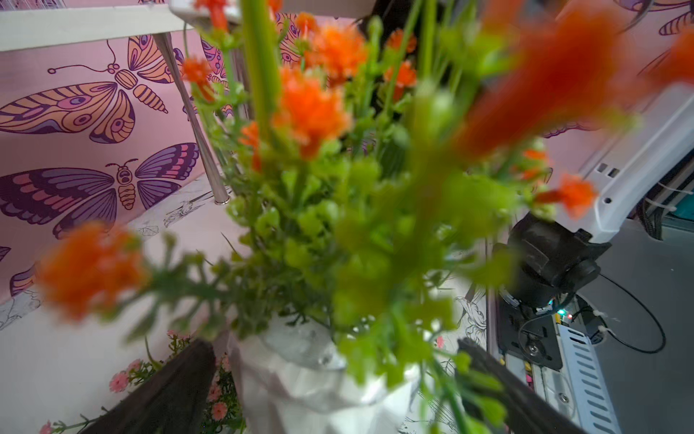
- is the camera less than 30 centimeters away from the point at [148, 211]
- no
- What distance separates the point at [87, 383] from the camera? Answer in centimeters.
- 25.0 centimeters
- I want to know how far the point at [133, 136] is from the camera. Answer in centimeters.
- 52.7 centimeters
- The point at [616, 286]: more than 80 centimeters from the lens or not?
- no
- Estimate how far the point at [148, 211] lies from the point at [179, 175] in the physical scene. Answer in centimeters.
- 13.0 centimeters
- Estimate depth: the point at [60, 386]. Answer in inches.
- 9.8 inches
